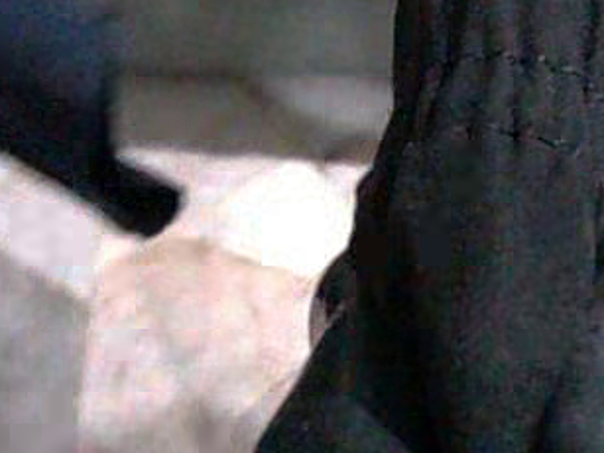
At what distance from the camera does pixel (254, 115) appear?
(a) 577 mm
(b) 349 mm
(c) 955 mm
(c) 955 mm
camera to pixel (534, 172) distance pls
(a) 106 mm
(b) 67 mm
(b) 67 mm
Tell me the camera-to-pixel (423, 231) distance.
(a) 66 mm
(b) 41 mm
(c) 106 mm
(a) 66 mm
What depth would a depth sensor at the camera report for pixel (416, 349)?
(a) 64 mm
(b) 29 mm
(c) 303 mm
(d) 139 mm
(a) 64 mm
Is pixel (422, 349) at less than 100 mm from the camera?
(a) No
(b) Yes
(b) Yes
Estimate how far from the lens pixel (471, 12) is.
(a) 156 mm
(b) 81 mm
(b) 81 mm
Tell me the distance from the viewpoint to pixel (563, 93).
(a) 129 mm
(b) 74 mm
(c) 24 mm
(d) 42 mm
(b) 74 mm
